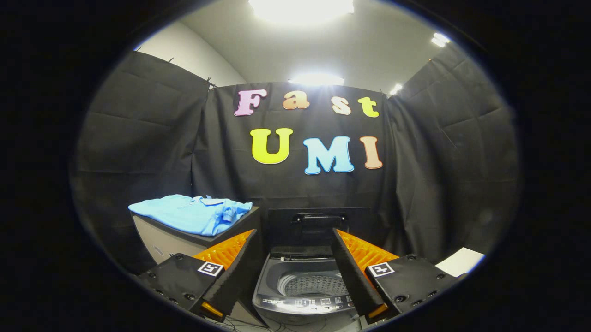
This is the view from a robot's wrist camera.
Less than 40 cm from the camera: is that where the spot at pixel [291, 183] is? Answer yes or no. No.
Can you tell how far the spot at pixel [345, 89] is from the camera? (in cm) 124.5
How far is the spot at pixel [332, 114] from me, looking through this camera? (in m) 1.158
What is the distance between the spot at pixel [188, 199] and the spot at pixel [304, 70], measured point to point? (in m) 3.078
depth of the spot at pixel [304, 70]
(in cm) 230.8
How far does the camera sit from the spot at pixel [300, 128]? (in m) 1.143
